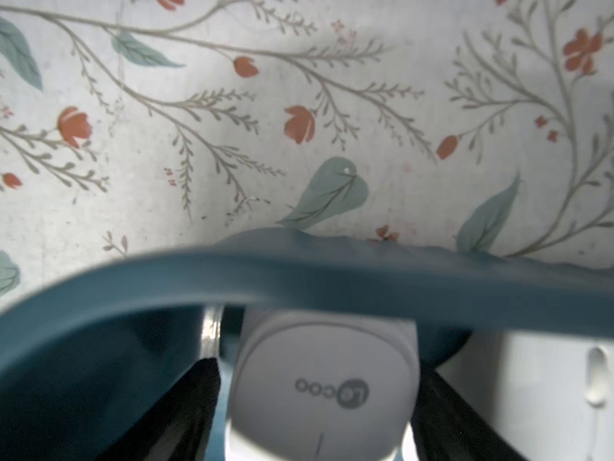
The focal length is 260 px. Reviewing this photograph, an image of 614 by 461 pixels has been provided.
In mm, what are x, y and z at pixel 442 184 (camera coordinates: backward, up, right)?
(-91, 16, 49)

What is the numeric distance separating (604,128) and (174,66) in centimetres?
14.8

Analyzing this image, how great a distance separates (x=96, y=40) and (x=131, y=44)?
1.1 centimetres

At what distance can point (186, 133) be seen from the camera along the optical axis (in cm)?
8.9

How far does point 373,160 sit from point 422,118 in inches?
0.81

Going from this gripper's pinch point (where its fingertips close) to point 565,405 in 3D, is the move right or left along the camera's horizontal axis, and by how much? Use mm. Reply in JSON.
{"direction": "right", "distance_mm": 73}

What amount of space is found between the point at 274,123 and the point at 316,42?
0.027 meters

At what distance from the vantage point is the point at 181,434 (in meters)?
0.073

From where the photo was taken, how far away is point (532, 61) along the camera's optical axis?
0.082 metres

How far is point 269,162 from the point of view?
0.298 feet

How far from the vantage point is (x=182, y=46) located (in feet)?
0.274

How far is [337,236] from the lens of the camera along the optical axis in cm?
9.6

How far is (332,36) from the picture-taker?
8.2 centimetres

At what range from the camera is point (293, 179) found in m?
0.092

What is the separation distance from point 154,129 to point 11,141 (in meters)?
0.050

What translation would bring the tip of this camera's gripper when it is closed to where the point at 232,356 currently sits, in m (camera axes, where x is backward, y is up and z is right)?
(-0.008, 0.002, -0.033)

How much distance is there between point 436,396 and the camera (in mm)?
73

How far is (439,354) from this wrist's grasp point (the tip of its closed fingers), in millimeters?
49

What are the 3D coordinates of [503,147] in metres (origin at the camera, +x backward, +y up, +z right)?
(-0.088, 0.027, 0.069)

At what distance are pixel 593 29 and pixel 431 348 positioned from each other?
0.374 ft

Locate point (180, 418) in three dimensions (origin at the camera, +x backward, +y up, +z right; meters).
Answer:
(-0.072, -0.048, -0.034)
